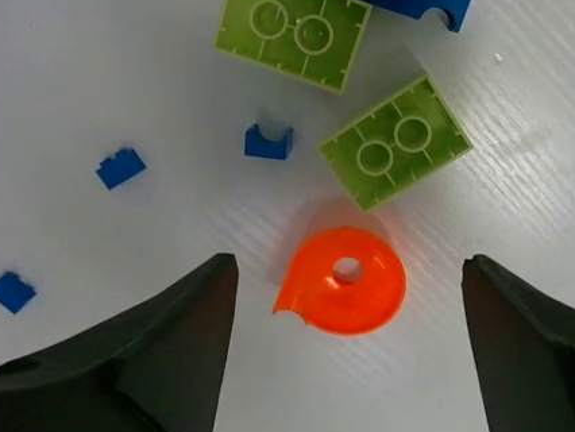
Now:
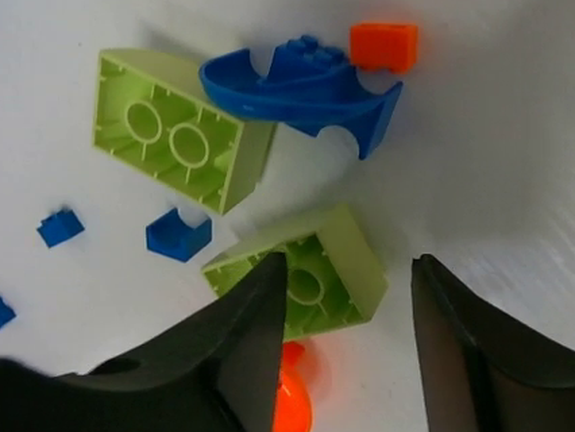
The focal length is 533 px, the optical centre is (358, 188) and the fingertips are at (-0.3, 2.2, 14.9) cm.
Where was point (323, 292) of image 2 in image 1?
[431, 134]
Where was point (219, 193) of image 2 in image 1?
[342, 72]
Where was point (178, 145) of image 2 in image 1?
[302, 36]
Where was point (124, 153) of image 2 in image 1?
[245, 51]
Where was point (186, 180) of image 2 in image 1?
[303, 70]
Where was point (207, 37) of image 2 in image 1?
out of view
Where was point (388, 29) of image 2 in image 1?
out of view
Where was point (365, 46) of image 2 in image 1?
out of view
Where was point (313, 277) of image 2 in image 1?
[421, 123]
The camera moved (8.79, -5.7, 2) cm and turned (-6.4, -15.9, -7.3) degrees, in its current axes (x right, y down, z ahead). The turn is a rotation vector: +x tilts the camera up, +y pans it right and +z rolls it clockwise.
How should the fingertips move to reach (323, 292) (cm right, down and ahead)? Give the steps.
Same point in image 1: (431, 134)
Lens distortion: small
Without the rotation = (431, 134) rotated by (6.4, 15.9, 7.3) degrees = (606, 86)
Shift in x = 606 - 323 = 283 px
Pixels from centre = 606 - 358 = 248 px
Depth = (focal length * move right - pixels from centre * move ahead) / shift = (533 * 8.79 - 248 * 2) / 283 = (4685.07 - 496) / 283 = 4189.07 / 283 = 14.8 cm
Right of the camera = (x - centre x) * depth / focal length = (323 - 358) * 14.8 / 533 = -1.0 cm
Down from the camera = (y - centre y) * depth / focal length = (292 - 188) * 14.8 / 533 = 2.9 cm
From the fingertips = (right, down, depth) - fingertips = (-1.0, 2.9, 14.8) - (-0.3, 2.2, 14.9) = (-0.7, 0.7, -0.1) cm
Is that point where the fingertips would close? yes
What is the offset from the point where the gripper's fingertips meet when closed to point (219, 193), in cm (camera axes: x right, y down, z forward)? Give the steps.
Same point in image 1: (342, 72)
Lens distortion: small
Without the rotation = (342, 72) rotated by (6.4, 15.9, 7.3) degrees = (515, 11)
Shift in x = 515 - 219 = 296 px
Pixels from centre = 515 - 358 = 157 px
Depth = (focal length * move right - pixels from centre * move ahead) / shift = (533 * 8.79 - 157 * 2) / 296 = (4685.07 - 314) / 296 = 4371.07 / 296 = 14.8 cm
Right of the camera = (x - centre x) * depth / focal length = (219 - 358) * 14.8 / 533 = -3.9 cm
Down from the camera = (y - centre y) * depth / focal length = (193 - 188) * 14.8 / 533 = 0.1 cm
From the fingertips = (right, down, depth) - fingertips = (-3.9, 0.1, 14.8) - (-0.3, 2.2, 14.9) = (-3.6, -2.1, -0.1) cm
Is that point where the fingertips would close? no
